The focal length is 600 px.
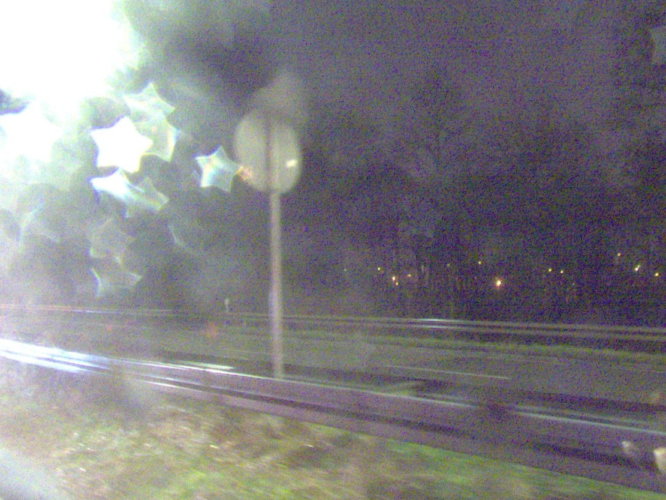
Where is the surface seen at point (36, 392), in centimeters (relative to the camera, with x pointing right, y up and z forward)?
(-396, -188, 844)

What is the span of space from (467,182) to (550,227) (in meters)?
27.8

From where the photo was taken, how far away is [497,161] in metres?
34.5

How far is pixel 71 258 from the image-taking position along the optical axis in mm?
49094

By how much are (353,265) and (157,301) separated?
19.6 metres

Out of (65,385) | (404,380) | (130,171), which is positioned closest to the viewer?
(65,385)

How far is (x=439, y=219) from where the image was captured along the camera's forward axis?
45.8m

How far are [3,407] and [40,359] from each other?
0.89m

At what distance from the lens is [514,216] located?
33865 millimetres

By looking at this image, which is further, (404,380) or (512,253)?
(512,253)

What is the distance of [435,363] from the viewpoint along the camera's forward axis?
12.9 meters

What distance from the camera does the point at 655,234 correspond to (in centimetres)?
2167

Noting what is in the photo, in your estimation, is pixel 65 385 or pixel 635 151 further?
pixel 635 151

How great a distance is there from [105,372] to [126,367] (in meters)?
0.50

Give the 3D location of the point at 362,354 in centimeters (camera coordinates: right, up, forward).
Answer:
(78, -260, 1526)

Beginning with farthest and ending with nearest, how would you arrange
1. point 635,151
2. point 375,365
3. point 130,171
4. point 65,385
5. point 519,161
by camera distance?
1. point 130,171
2. point 519,161
3. point 635,151
4. point 375,365
5. point 65,385

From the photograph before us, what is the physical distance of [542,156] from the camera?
32.4m

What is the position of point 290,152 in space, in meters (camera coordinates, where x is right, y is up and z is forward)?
(-0.38, 0.87, 5.63)

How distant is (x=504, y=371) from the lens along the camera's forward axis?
11337mm

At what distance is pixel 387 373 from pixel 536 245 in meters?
25.0

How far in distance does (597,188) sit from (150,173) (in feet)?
179

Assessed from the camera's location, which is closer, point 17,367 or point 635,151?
point 17,367

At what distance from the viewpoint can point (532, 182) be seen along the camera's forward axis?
113ft
